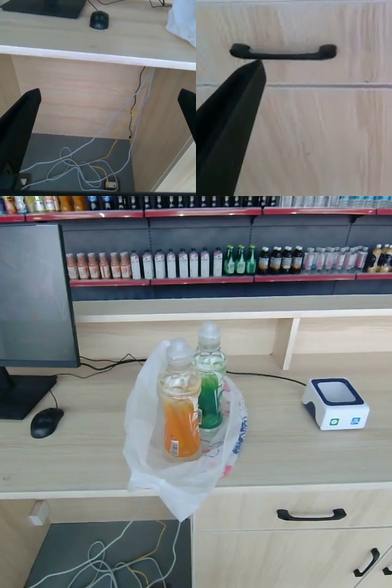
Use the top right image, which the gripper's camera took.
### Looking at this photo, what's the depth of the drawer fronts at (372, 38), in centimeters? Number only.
40.6

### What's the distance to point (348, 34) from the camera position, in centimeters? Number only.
40.9

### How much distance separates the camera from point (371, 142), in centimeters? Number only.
60.2

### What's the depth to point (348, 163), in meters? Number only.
0.677

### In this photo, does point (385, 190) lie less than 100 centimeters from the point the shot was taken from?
yes

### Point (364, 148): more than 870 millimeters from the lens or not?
no

